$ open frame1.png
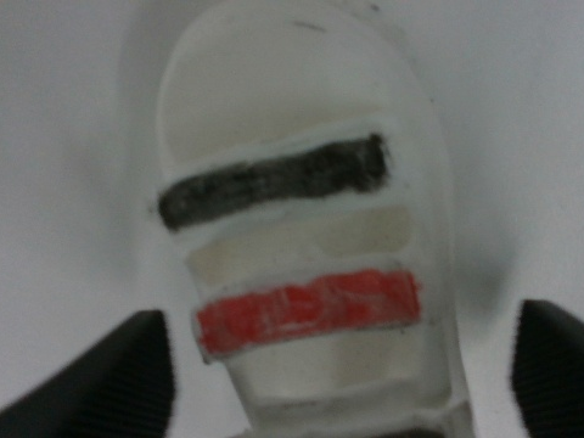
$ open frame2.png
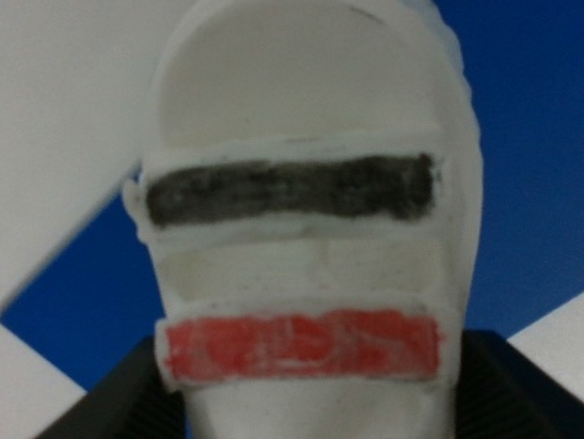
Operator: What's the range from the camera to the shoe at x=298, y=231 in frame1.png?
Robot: approximately 0.089 m
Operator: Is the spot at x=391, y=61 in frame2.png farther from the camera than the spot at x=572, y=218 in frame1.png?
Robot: no
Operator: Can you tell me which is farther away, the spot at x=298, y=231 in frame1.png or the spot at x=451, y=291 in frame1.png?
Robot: the spot at x=451, y=291 in frame1.png
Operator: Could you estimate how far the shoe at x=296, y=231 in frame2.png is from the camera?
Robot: approximately 0.086 m
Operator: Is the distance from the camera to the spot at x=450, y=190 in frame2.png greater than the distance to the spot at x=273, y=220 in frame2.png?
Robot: yes
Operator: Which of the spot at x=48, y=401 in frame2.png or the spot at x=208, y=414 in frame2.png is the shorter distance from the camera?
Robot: the spot at x=208, y=414 in frame2.png
